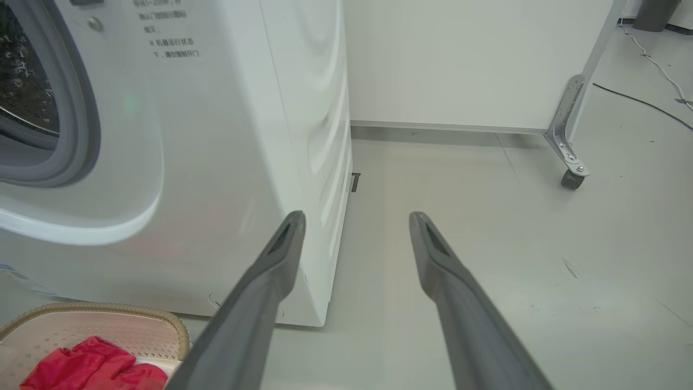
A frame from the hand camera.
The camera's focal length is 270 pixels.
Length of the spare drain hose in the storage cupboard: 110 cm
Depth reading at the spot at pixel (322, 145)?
34.6 centimeters
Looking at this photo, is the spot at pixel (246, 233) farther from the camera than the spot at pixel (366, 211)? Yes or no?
No
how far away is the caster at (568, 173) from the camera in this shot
63.1 centimeters
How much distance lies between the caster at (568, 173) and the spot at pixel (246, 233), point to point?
74.3 centimeters
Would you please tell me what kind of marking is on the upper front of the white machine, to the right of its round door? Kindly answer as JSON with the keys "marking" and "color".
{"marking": "printed lines of text in Chinese characters", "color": "grey"}
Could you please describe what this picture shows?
Two grey gripper fingers point over a pale floor, with a white front-loading washing machine and a basket holding red fabric on the left, and a white panel on a wheeled metal foot behind.
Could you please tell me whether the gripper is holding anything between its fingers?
No, there is nothing held between the gripper's fingers.
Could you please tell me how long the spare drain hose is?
110 cm
